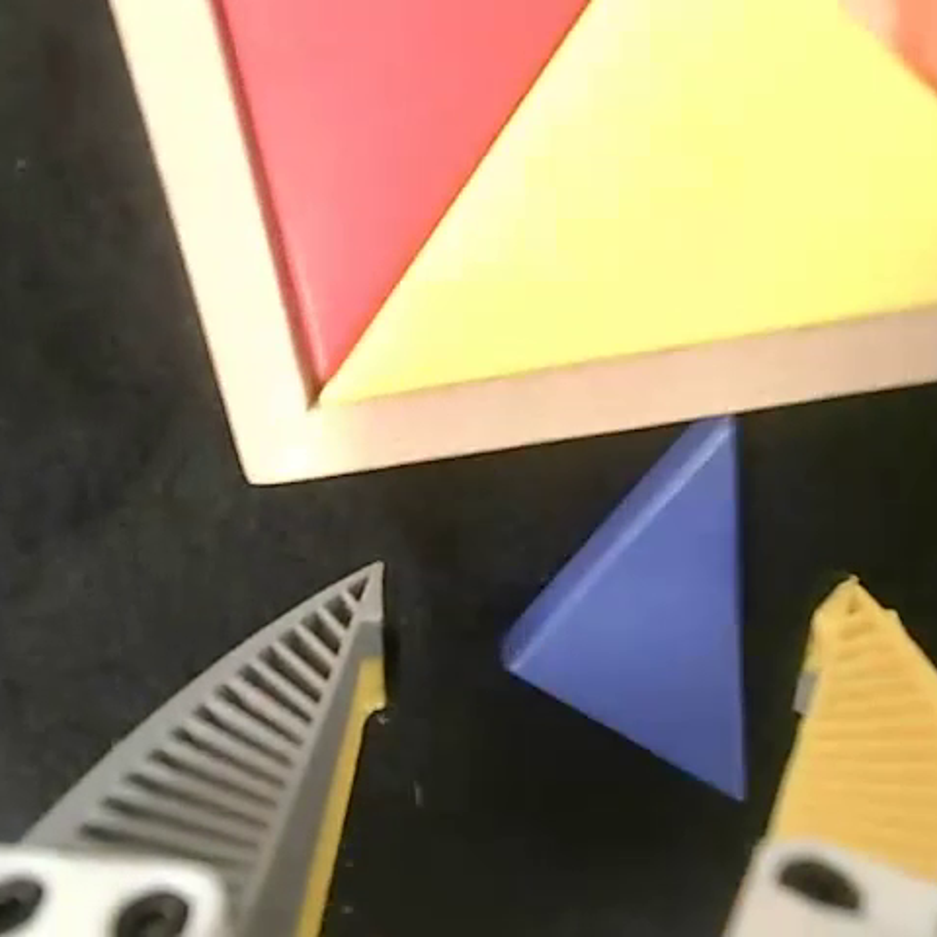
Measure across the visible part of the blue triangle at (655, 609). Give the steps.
True size ≈ 3.2 cm
Endpoints: (523, 613), (741, 608)
Size in the image = √((741 - 523)² + (613 - 608)²) = 218 px
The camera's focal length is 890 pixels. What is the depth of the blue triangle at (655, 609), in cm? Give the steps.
Distance from the camera = focal length × true size / size in the image = 890 × 3.2 / 218 = 13.1 cm
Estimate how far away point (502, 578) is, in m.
0.133
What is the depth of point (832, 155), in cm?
10.4
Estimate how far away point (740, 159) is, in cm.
10.4
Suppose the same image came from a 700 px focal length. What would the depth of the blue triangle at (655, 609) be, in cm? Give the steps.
Distance from the camera = focal length × true size / size in the image = 700 × 3.2 / 218 = 10.3 cm
